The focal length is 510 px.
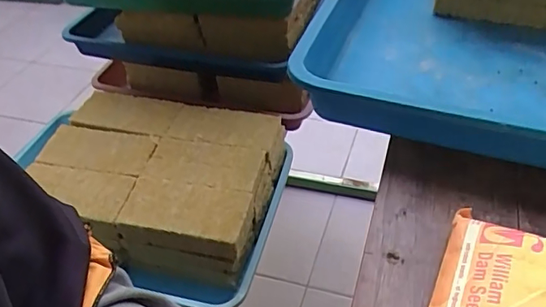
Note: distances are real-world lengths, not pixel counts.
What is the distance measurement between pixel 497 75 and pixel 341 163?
1.021 m

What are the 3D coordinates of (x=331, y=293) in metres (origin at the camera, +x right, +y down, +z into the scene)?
(0.132, 0.314, 1.138)

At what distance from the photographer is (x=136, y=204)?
0.623m

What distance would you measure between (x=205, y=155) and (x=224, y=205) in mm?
91

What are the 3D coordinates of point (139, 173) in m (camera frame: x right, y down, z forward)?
(-0.174, 0.026, 0.661)

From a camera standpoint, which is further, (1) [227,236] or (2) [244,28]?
(2) [244,28]

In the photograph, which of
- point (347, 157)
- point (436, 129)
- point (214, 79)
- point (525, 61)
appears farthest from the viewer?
point (347, 157)

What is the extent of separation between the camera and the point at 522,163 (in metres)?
0.338

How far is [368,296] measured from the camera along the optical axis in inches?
10.87

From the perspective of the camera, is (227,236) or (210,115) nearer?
(227,236)

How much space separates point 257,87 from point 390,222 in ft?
1.748

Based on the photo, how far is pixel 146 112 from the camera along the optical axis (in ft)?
2.499

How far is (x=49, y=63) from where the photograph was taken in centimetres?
194.1

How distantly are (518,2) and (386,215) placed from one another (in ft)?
0.910

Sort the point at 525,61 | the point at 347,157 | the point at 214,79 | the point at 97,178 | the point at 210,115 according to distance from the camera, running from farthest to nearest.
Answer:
the point at 347,157 > the point at 214,79 > the point at 210,115 > the point at 97,178 > the point at 525,61

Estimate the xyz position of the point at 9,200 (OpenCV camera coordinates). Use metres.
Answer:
(-0.156, 0.028, 0.300)

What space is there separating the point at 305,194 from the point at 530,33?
0.932m

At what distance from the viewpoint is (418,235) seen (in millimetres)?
309

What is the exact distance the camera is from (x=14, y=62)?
6.633 ft

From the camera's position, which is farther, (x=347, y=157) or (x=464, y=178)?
(x=347, y=157)

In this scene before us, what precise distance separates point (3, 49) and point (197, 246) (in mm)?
1844

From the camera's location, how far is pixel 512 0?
472mm

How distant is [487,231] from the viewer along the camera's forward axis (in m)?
0.275
